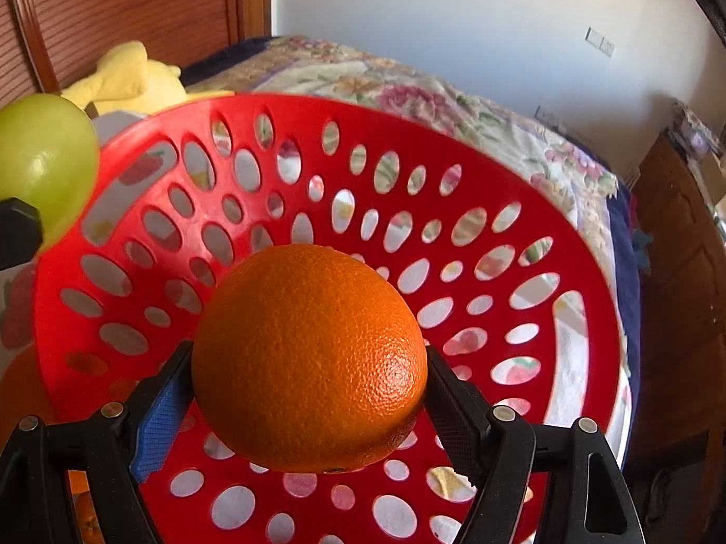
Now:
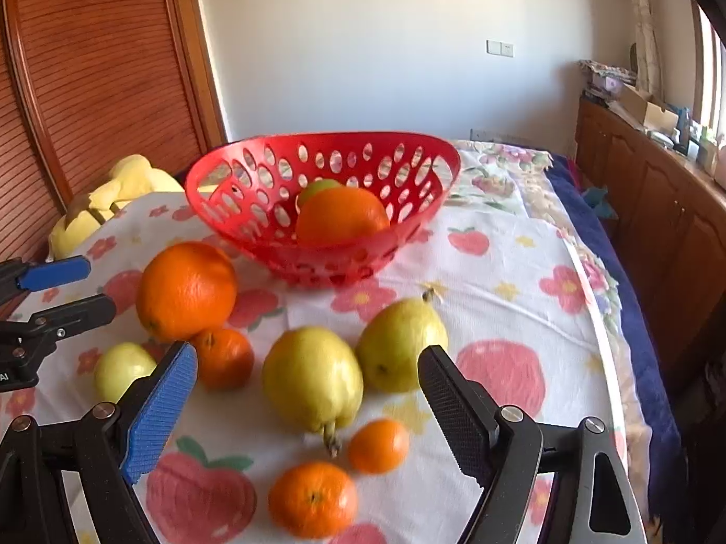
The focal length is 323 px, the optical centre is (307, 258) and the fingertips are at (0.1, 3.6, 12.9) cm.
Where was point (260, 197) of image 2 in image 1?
[227, 211]
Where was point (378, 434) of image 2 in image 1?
out of view
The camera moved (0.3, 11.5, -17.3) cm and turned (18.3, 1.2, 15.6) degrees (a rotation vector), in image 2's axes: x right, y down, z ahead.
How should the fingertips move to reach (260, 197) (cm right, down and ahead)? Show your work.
Same point in image 1: (227, 211)
Lens distortion: small
Without the rotation = (227, 211) rotated by (-18.3, -1.2, -15.6) degrees = (223, 339)
Parallax in y = 339 - 197 = 142 px
Pixels from centre = 339 - 258 = 81 px
Depth = (focal length · move down - pixels from centre · move ahead) / parallax = (323 · 11.5 - 81 · (-17.3)) / 142 = (3714.5 - (-1401.3)) / 142 = 5115.8 / 142 = 36.0 cm
Right of the camera ≈ -5.4 cm
Down from the camera ≈ -6.9 cm
From the fingertips = (right, down, depth) - fingertips = (-5.4, -6.9, 36.0) - (0.1, 3.6, 12.9) = (-5.5, -10.5, 23.1) cm
Is that point where the fingertips would close? no
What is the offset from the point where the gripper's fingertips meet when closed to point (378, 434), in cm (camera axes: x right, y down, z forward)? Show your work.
Same point in image 1: out of view, so can't triangulate
Depth ≈ 15.6 cm
Right of the camera ≈ 3.9 cm
Down from the camera ≈ 9.8 cm
From the fingertips = (right, down, depth) - fingertips = (3.9, 9.8, 15.6) - (0.1, 3.6, 12.9) = (3.8, 6.2, 2.7) cm
Is that point where the fingertips would close? no
